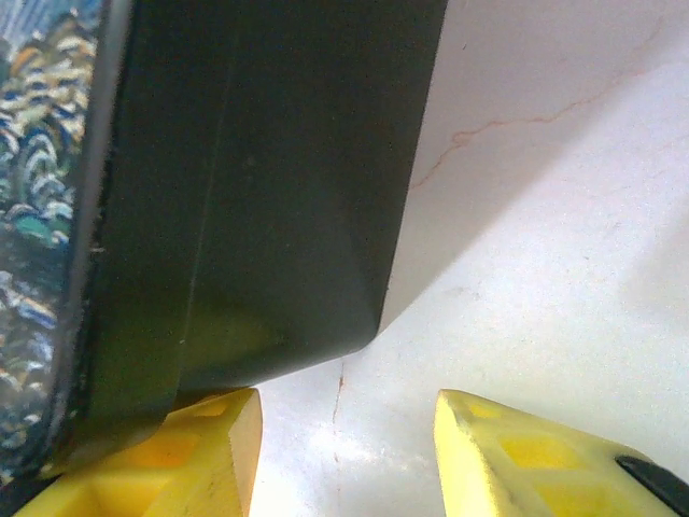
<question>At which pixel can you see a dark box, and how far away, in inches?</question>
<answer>(269, 182), 2.7 in</answer>
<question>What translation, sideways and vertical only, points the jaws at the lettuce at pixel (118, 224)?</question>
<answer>The camera can't see the lettuce from here.</answer>
